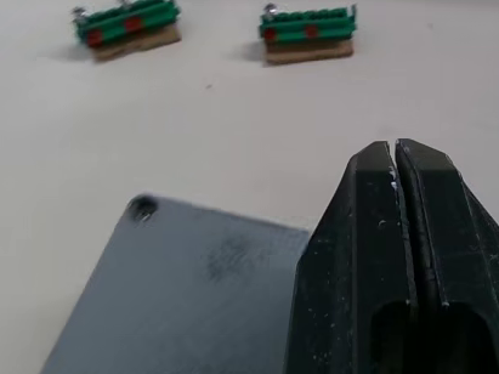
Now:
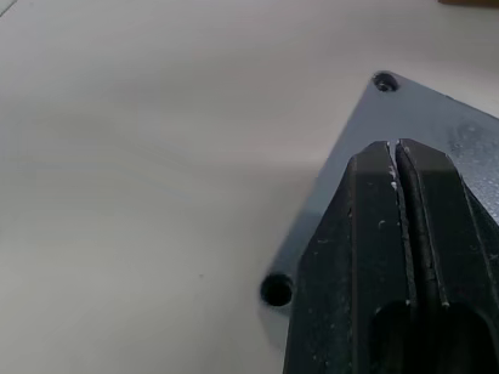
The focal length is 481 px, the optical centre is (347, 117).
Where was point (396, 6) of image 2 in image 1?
[223, 78]
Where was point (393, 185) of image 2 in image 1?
on the gripper
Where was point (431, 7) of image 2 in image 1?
[260, 70]
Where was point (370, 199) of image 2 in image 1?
on the gripper
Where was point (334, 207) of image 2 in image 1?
on the gripper
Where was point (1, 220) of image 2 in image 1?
out of view
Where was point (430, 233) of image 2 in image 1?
on the gripper
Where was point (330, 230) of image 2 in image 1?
on the gripper
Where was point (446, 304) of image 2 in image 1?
on the gripper
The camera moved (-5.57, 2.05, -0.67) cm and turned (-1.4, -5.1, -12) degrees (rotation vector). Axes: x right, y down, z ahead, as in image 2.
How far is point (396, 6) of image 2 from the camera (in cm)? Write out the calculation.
Same point in image 1: (223, 78)
Lens distortion: small
Without the rotation = (223, 78) rotated by (1.4, 5.1, 12) degrees = (279, 47)
Disparity in x = 279 - 396 = -117 px
Pixels from centre = 279 - 347 = -68 px
Depth = (focal length · move right - pixels from centre · move ahead) / disparity = (481 · (-5.57) - (-68) · (-0.67)) / (-117) = (-2679.17 - 45.56) / (-117) = -2724.73 / (-117) = 23.3 cm
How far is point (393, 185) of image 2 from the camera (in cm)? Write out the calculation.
Same point in image 1: it moves with the camera, so can't triangulate
Estimated depth ≈ 7.5 cm
